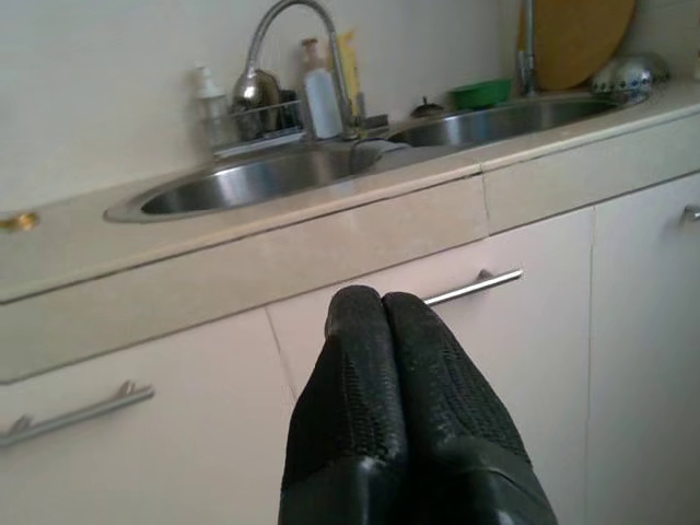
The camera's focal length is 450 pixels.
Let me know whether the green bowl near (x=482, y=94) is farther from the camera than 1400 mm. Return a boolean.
false

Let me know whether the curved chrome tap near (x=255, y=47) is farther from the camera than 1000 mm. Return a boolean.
false

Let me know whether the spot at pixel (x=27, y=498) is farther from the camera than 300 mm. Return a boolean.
true

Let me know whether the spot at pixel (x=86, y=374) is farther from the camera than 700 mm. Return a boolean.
false

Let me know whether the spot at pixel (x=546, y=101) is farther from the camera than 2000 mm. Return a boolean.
false

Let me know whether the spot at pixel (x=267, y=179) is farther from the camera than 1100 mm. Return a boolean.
false

